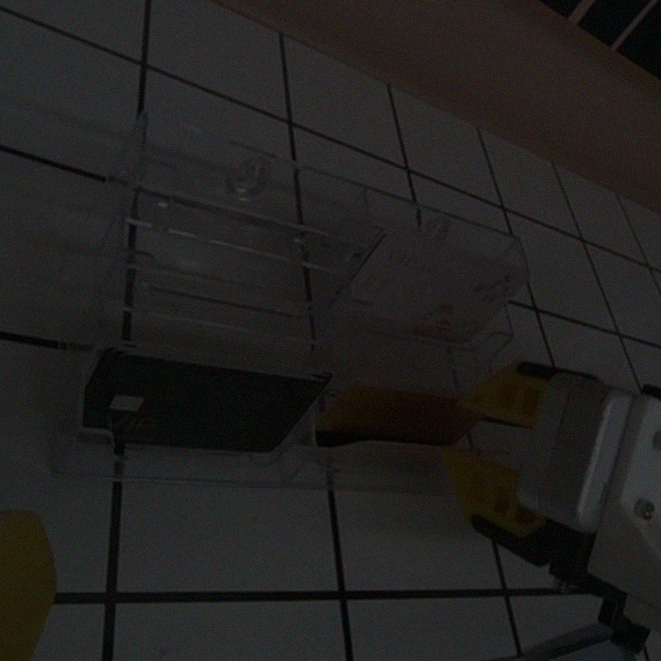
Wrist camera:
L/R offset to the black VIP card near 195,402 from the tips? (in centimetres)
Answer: I'd say 7.9cm to the left.
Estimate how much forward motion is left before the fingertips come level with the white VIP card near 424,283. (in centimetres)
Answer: Close to 23.0cm.
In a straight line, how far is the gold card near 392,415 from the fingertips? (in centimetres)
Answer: It's 24.0cm.
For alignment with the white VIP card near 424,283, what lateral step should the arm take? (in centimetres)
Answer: Roughly 1.3cm to the right.
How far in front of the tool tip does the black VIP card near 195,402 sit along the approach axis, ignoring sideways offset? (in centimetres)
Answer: About 16.2cm along the axis.
